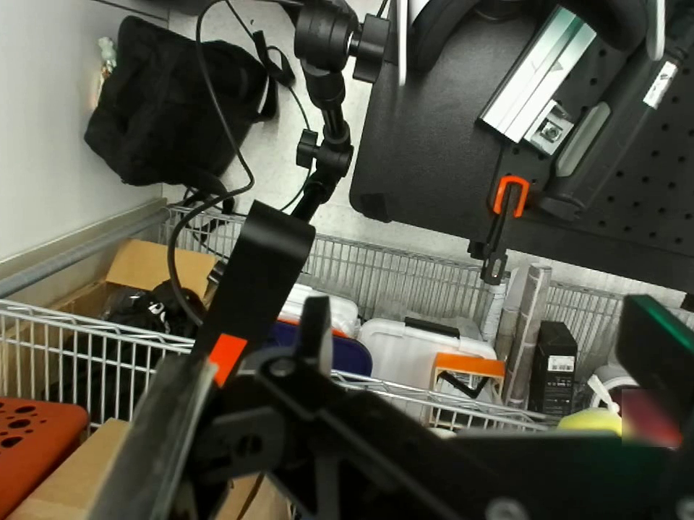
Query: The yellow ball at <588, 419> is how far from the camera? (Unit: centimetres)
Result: 59.9
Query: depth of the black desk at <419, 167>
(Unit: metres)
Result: 0.543
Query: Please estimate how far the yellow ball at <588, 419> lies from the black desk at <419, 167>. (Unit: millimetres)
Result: 353
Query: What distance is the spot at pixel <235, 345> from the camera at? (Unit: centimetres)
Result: 27.4
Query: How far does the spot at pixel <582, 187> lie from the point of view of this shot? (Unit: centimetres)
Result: 47.7
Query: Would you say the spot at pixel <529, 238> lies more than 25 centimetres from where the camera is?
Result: yes
